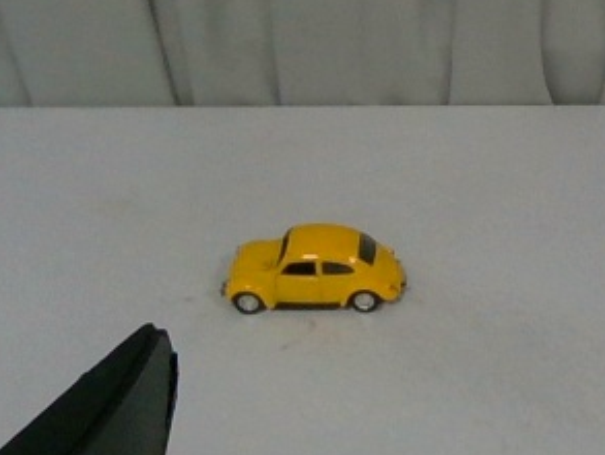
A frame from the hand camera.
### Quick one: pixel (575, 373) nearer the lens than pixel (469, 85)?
Yes

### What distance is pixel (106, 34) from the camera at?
65.1 cm

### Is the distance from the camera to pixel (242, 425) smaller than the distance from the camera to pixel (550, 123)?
Yes

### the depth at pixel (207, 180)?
62.8 cm

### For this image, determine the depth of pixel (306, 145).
66.4 cm

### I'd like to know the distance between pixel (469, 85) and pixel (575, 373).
27.6 cm

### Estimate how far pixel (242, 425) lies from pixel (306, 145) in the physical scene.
28.4 cm

